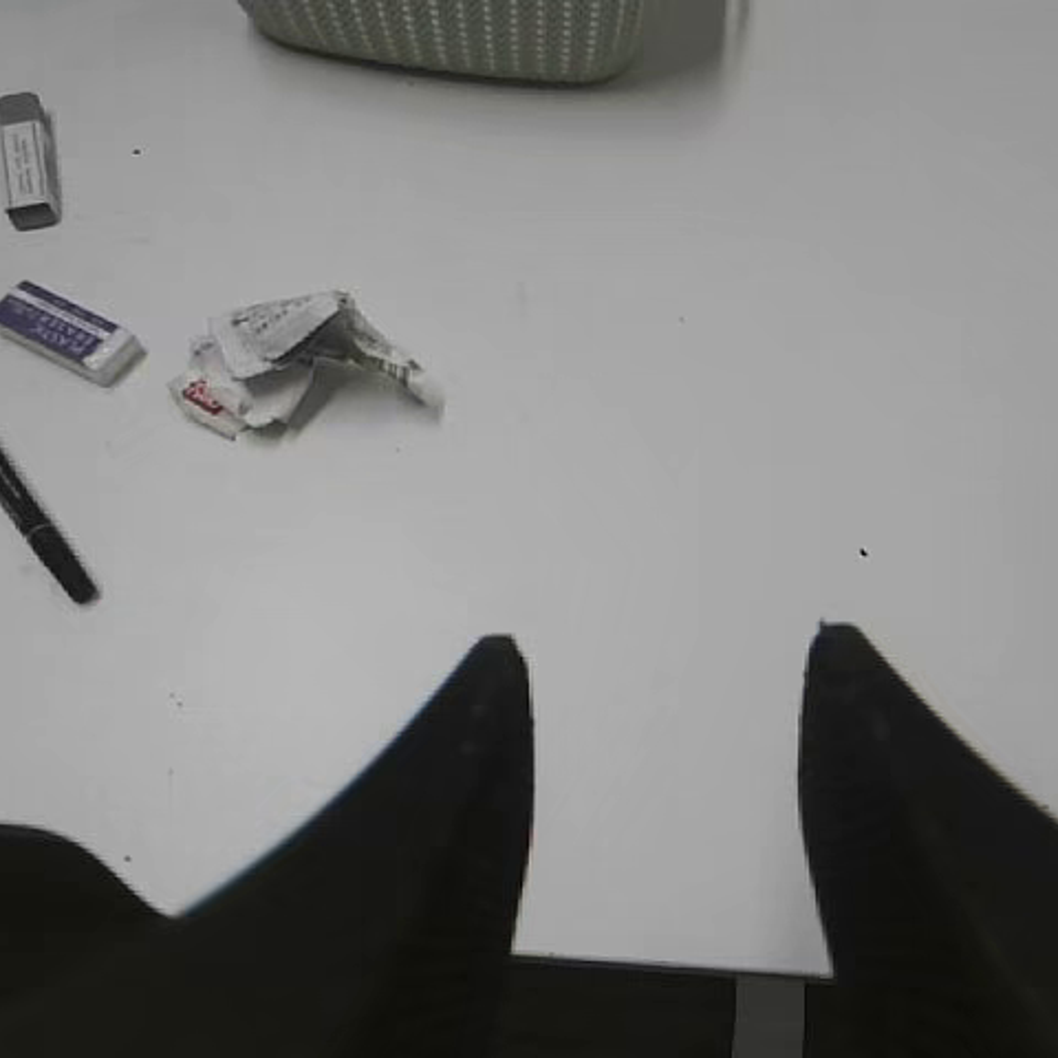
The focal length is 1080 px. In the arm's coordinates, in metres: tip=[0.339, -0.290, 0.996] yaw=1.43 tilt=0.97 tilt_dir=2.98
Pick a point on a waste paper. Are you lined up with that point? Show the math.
Waste paper: at (294, 364)
Spot straight below the gripper: (633, 974)
Gap right in the image ≈ -0.116 m
Gap up in the image ≈ 0.188 m
Image right, in the arm's axes = (cos(yaw), sin(yaw)) = (cos(1.43), sin(1.43)) = (0.140, 0.990)
Image up, in the arm's axes = (-sin(yaw), cos(yaw)) = (-0.990, 0.140)
Move = gap right · image right + gap up · image up = -0.116 · (0.140, 0.990) + 0.188 · (-0.990, 0.140) = (-0.202, -0.089) m
New position = tip + move = (0.339, -0.290) + (-0.202, -0.089) = (0.137, -0.379) m
Distance to move = √((-0.202)² + (-0.089)²) = 0.221 m
Lined up (within 0.02 m)? 0.221 ≥ 0.02, so no
